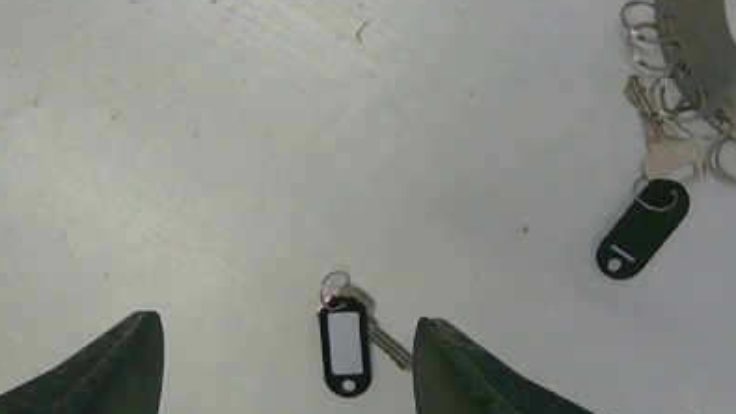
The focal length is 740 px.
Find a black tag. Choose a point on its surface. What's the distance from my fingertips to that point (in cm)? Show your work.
Where the fingertips would meet: at (287, 332), depth ~ 14.9 cm
Black tag: at (660, 209), depth ~ 30.6 cm
Forward = object depth - fingertip depth = 30.6 - 14.9 = 15.7 cm
Right of the fingertips ~ 15.4 cm
Down from the fingertips ~ -3.1 cm
Distance = sqrt(forward**2 + right**2 + down**2) = sqrt(15.7**2 + 15.4**2 + (-3.1)**2) = 22.2 cm
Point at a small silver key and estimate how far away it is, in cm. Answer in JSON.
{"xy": [671, 159], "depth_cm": 31.0}
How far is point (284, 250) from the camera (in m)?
0.336
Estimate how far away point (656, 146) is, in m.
0.310
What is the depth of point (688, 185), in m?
0.311
